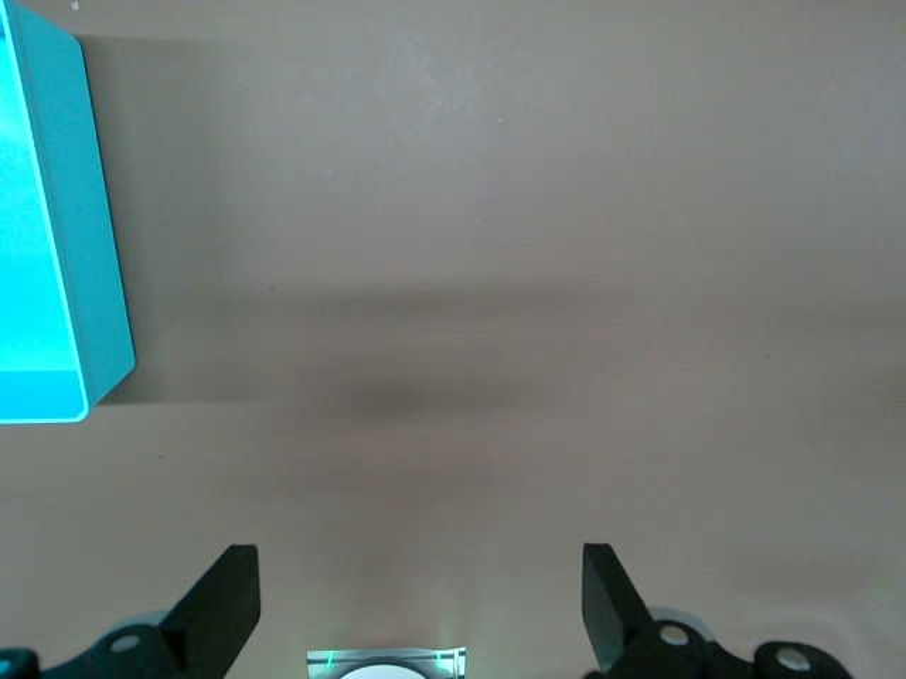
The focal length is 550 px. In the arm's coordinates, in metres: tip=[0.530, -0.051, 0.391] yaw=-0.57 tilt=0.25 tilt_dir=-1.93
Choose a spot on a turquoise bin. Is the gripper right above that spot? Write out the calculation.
Turquoise bin: at (82, 352)
Going straight down, the gripper lands at: (424, 278)
Offset right in the image ≈ -0.284 m
Offset up in the image ≈ -0.033 m
Image right, in the arm's axes = (cos(yaw), sin(yaw)) = (cos(-0.57), sin(-0.57)) = (0.842, -0.540)
Image up, in the arm's axes = (-sin(yaw), cos(yaw)) = (0.540, 0.842)
Move = offset right × image right + offset up × image up = -0.284 × (0.842, -0.540) + (-0.033) × (0.540, 0.842) = (-0.257, 0.126) m
Goal = tip + move = (0.530, -0.051) + (-0.257, 0.126) = (0.273, 0.075) m
Distance to move = √((-0.257)² + 0.126²) = 0.286 m
Lined up (within 0.02 m)? 0.286 ≥ 0.02, so no
